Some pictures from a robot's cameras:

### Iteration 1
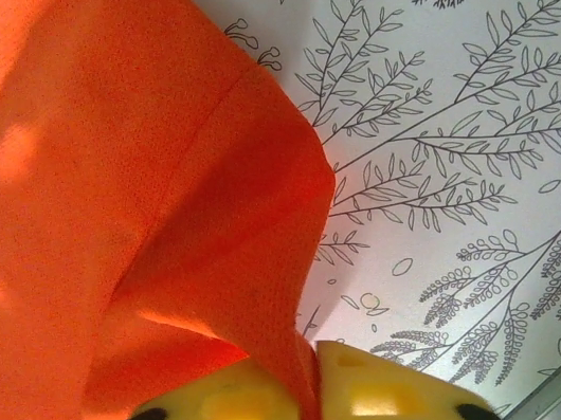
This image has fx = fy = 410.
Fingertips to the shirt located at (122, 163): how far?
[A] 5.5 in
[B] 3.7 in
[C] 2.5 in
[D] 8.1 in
[B]

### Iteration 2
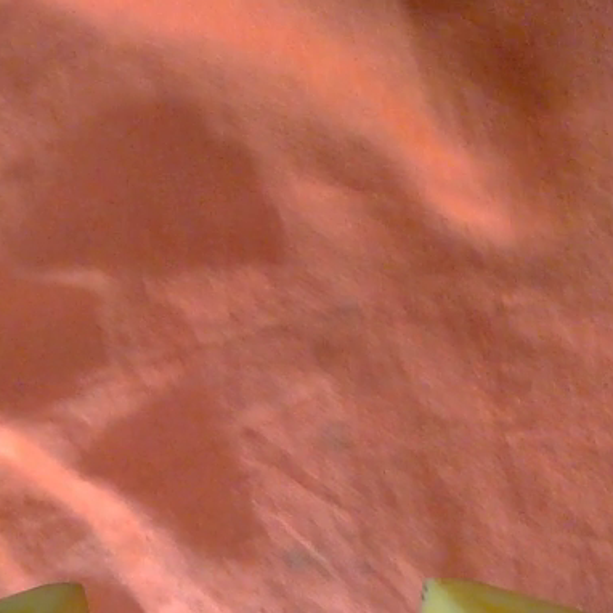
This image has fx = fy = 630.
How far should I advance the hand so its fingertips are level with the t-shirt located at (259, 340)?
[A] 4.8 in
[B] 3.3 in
[B]
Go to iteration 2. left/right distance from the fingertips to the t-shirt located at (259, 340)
Right 0.1 in

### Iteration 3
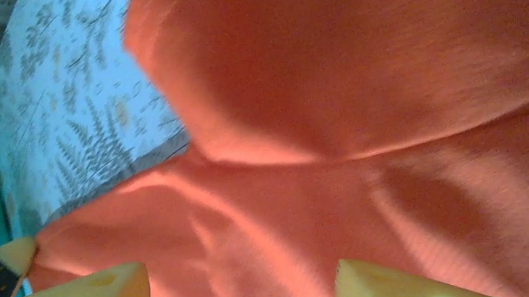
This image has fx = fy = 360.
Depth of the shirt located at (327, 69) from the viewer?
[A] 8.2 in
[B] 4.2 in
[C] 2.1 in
[B]
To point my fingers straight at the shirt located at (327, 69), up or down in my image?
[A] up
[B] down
[A]
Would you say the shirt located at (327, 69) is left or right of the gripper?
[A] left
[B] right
[B]

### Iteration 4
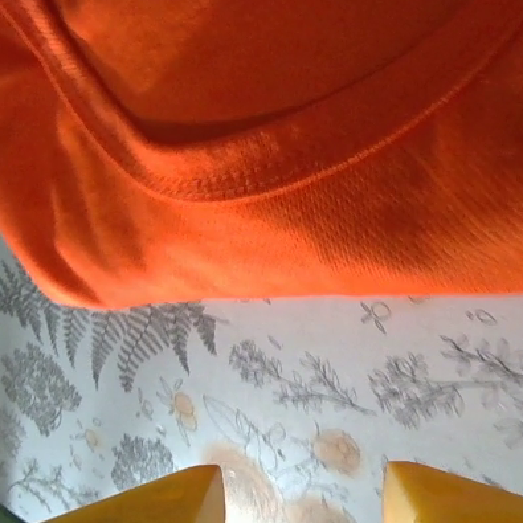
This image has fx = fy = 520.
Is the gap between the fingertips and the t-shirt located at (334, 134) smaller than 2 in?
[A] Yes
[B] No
[B]

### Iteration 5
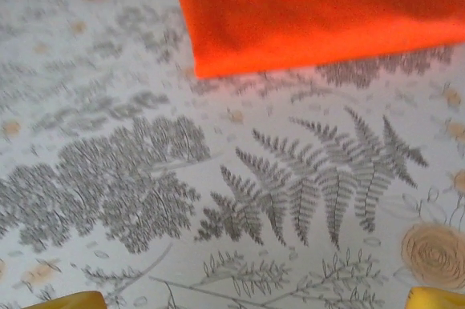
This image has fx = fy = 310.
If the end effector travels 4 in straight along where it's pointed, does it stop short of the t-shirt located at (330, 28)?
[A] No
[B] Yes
[B]

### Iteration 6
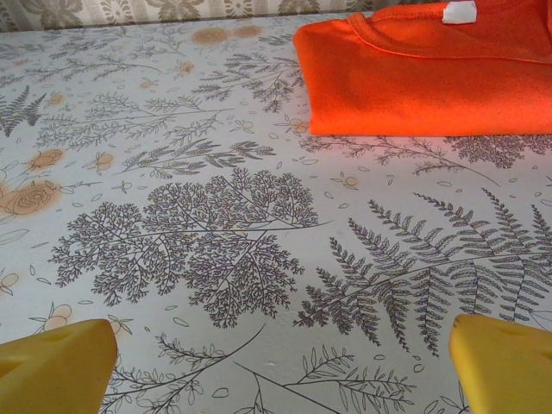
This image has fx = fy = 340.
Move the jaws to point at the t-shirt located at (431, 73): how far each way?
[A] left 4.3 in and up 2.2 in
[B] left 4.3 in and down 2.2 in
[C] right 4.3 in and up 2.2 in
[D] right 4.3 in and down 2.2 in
[C]
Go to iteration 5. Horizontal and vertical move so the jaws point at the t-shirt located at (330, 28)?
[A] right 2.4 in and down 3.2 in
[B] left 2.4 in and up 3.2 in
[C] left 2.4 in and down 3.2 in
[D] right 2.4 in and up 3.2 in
[D]
